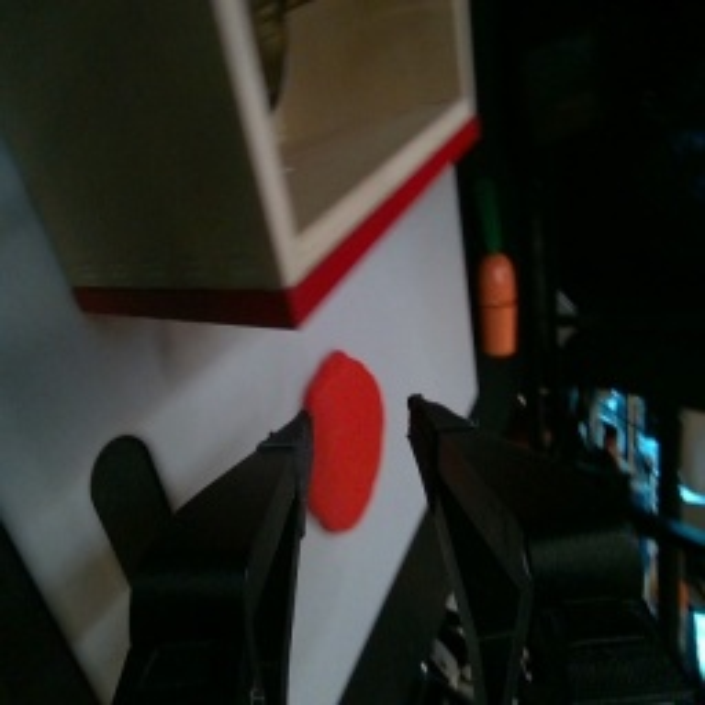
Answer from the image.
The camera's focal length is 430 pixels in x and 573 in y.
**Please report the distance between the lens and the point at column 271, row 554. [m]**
Maybe 0.087 m.

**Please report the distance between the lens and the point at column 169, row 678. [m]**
Maybe 0.067 m.

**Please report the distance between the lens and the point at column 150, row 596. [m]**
Maybe 0.070 m.

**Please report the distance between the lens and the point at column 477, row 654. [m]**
Maybe 0.100 m.

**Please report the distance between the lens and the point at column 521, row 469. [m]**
Maybe 0.091 m.

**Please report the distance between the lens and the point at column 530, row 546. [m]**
Maybe 0.072 m.

